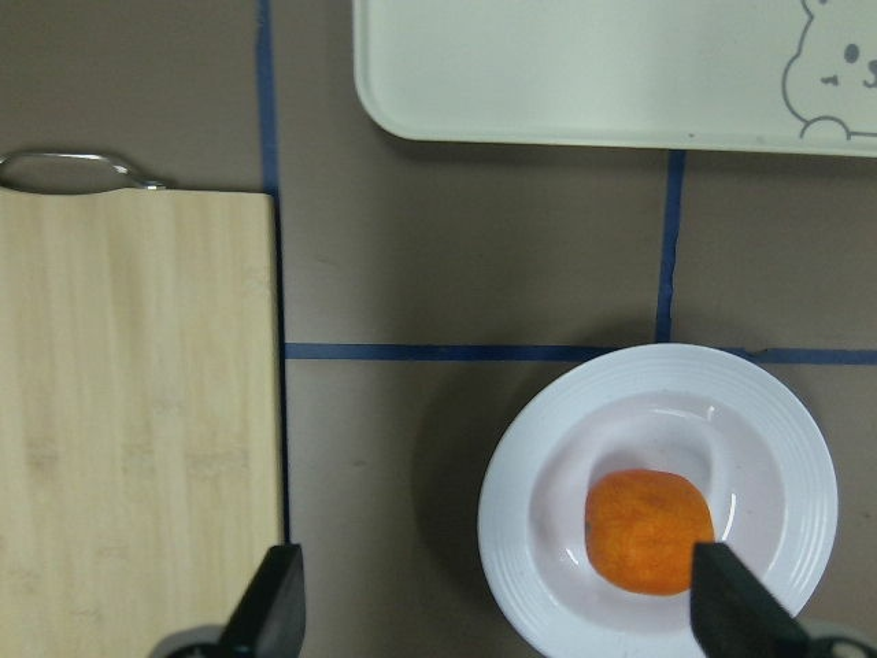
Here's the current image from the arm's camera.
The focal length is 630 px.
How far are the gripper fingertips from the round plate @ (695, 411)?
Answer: 283 millimeters
